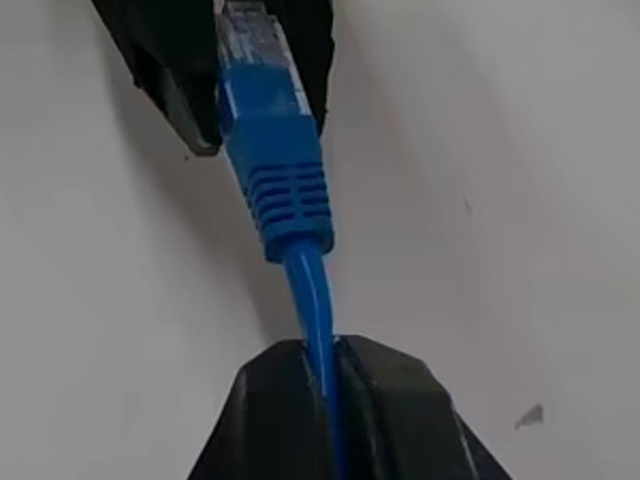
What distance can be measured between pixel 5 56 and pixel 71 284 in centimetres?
6.0

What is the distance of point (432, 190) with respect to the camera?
181 mm

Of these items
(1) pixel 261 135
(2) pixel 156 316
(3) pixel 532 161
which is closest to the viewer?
(1) pixel 261 135

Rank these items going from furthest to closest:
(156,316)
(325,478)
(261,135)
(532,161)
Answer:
1. (532,161)
2. (156,316)
3. (261,135)
4. (325,478)

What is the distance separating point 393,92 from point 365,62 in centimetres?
1.0

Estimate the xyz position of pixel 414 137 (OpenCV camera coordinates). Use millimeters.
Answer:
(20, -22, 188)

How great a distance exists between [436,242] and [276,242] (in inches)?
2.84

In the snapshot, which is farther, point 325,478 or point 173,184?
point 173,184

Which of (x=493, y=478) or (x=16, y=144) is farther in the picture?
(x=16, y=144)

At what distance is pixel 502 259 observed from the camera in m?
0.174

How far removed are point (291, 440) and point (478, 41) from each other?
0.511 feet

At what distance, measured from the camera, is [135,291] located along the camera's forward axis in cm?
15.4

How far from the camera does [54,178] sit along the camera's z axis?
164mm

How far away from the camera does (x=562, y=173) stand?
0.191 meters

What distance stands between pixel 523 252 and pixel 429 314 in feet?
0.088

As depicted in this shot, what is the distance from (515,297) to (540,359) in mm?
14

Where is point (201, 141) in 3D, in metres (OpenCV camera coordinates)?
(-0.018, -0.015, 0.128)

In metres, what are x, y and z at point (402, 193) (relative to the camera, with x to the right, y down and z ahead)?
(0.017, -0.010, 0.178)

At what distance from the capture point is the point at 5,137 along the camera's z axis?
0.550 ft

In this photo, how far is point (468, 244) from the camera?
17.4 cm

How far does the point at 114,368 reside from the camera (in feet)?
0.475

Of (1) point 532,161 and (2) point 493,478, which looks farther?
(1) point 532,161

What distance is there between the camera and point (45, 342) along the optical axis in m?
0.145
